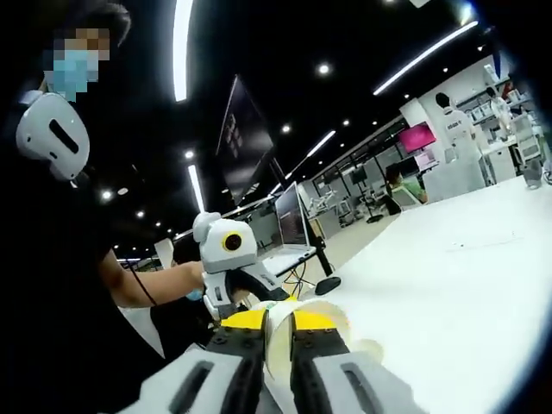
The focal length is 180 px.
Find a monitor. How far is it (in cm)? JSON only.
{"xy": [290, 216], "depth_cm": 74.8}
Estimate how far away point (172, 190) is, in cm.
328.3
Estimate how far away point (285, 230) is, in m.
0.858
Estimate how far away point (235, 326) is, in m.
0.082
